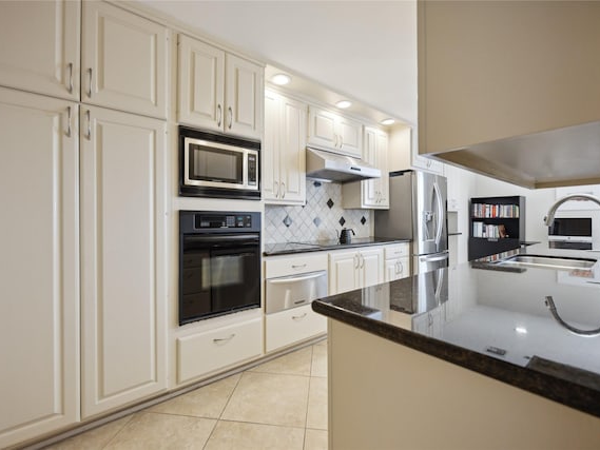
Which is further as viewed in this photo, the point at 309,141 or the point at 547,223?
the point at 309,141

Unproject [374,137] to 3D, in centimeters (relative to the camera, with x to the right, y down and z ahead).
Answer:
(90, -105, 348)

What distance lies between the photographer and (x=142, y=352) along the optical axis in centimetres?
159

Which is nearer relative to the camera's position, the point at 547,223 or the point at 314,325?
the point at 547,223

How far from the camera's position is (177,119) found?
174 cm

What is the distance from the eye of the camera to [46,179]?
131cm

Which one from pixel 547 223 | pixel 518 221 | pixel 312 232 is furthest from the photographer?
pixel 518 221

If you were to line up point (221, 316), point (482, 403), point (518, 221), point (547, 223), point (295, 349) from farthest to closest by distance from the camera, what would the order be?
point (518, 221) > point (295, 349) > point (221, 316) > point (547, 223) > point (482, 403)

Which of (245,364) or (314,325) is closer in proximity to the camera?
(245,364)

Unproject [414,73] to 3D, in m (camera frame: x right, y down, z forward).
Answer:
(0.98, -1.29, 2.48)

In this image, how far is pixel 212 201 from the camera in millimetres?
1867

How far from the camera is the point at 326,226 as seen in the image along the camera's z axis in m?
3.32

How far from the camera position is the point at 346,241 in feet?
10.0

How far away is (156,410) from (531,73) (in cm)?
214

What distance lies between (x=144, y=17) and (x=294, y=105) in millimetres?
1359

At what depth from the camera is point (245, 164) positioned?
6.68 ft

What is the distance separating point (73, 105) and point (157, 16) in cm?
73

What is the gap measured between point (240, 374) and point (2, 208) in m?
1.66

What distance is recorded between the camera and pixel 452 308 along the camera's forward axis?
70 centimetres

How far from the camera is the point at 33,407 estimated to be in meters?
1.28

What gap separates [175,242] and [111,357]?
0.68 m

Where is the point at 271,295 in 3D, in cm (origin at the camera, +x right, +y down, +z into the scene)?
(-22, 54, 218)

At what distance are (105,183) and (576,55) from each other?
1.76 metres
